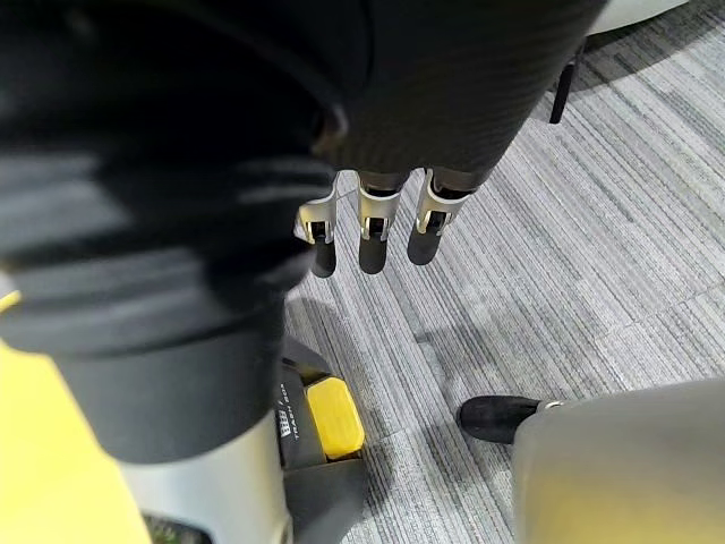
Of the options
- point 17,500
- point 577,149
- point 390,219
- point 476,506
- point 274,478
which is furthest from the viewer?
point 577,149

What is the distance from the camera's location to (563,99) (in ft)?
1.953

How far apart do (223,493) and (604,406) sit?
0.165 m

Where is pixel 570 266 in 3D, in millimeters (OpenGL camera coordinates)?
(341, 29, -538)

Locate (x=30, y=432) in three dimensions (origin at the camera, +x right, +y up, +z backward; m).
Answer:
(-0.211, -0.096, -0.219)

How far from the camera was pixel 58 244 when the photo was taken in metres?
0.042

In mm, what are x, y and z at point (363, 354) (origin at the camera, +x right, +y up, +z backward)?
(17, -118, -587)

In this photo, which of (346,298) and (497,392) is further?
(346,298)

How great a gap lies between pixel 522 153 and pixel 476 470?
0.537 metres

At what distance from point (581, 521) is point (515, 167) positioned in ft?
1.989

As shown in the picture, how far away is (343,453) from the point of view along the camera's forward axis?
0.507 m

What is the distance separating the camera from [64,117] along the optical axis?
0.035 m

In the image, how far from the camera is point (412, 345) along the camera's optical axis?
56.8cm

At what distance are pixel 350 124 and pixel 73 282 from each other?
49mm

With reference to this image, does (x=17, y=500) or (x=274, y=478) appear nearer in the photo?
(x=274, y=478)

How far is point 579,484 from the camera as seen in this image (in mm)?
138

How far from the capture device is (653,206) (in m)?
0.533

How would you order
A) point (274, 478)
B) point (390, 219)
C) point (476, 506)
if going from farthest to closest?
point (476, 506), point (390, 219), point (274, 478)

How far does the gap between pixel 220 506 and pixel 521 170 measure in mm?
683

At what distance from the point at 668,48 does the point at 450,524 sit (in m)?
0.890

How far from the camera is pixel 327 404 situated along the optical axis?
53.2cm

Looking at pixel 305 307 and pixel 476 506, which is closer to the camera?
pixel 476 506

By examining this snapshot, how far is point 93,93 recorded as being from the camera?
34mm
